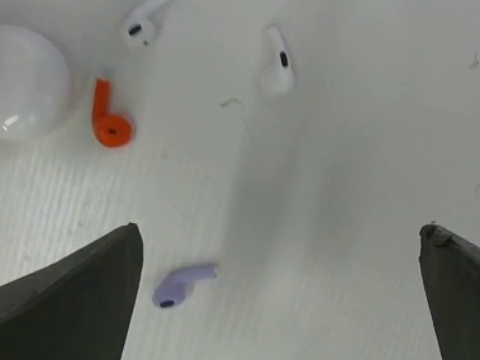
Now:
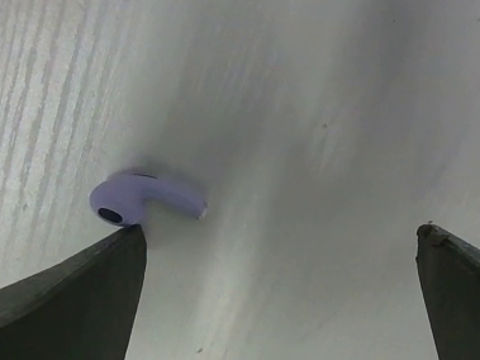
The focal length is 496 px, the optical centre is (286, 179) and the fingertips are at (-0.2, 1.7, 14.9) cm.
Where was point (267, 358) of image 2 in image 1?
out of view
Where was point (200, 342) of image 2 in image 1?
out of view
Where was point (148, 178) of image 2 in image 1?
[184, 270]
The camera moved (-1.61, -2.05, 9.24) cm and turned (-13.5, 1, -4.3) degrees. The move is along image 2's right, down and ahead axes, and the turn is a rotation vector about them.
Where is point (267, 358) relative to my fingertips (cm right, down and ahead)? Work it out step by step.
In image 1: out of view, so can't triangulate
Depth by eye ≈ 17.1 cm
Right of the camera = (x − centre x) × depth / focal length = (267 − 286) × 17.1 / 496 = -0.7 cm
Down from the camera = (y − centre y) × depth / focal length = (358 − 179) × 17.1 / 496 = 6.2 cm
From the fingertips = (right, down, depth) − fingertips = (-0.7, 6.2, 17.1) − (-0.2, 1.7, 14.9) = (-0.5, 4.5, 2.2) cm
Between the fingers? no
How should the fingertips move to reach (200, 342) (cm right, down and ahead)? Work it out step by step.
In image 1: out of view, so can't triangulate
Depth by eye ≈ 16.6 cm
Right of the camera = (x − centre x) × depth / focal length = (200 − 286) × 16.6 / 496 = -2.9 cm
Down from the camera = (y − centre y) × depth / focal length = (342 − 179) × 16.6 / 496 = 5.5 cm
From the fingertips = (right, down, depth) − fingertips = (-2.9, 5.5, 16.6) − (-0.2, 1.7, 14.9) = (-2.7, 3.8, 1.7) cm
Between the fingers? no
